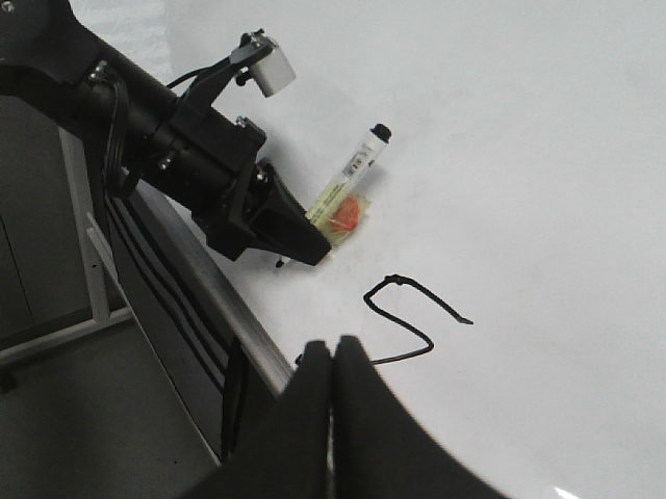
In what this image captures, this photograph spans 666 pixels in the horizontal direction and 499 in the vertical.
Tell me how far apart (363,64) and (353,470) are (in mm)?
383

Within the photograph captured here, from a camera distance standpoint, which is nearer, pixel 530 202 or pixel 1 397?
pixel 530 202

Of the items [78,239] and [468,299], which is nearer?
[468,299]

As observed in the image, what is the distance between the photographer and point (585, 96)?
0.318 meters

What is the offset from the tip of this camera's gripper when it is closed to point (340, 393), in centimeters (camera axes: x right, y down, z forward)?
(0.0, -0.5, -2.8)

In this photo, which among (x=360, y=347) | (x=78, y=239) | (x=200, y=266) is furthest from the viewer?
(x=78, y=239)

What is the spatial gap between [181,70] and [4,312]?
93.3cm

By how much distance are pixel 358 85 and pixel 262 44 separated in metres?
0.133

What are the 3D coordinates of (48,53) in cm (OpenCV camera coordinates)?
(-14.6, -9.3, 25.9)

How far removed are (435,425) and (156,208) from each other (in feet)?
1.032

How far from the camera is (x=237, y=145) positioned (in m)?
0.316

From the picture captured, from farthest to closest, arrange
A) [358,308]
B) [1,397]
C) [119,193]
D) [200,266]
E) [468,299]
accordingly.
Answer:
[1,397] > [200,266] > [358,308] > [468,299] > [119,193]

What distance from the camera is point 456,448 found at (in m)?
0.300

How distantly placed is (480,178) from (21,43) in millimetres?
270

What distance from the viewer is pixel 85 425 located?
119.1 centimetres

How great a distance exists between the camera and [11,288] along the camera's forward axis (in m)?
1.123

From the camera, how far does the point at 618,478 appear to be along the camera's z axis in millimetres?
259

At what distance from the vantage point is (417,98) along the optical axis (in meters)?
0.379

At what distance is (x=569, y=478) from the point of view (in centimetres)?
26.9

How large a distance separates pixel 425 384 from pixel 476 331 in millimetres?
46

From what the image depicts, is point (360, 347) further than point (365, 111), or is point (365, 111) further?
point (365, 111)

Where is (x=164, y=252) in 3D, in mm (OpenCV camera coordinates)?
(-206, 16, 611)

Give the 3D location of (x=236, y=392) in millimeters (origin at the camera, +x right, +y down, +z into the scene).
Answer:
(-117, 181, 599)

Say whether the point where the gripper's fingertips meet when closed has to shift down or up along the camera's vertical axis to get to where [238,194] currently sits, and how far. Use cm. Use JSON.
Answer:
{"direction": "up", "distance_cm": 5.8}

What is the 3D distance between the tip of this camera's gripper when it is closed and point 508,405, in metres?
0.211

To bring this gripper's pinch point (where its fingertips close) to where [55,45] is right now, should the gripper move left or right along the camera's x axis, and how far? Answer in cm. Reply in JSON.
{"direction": "left", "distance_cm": 14.3}

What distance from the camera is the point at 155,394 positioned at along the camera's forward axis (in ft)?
4.153
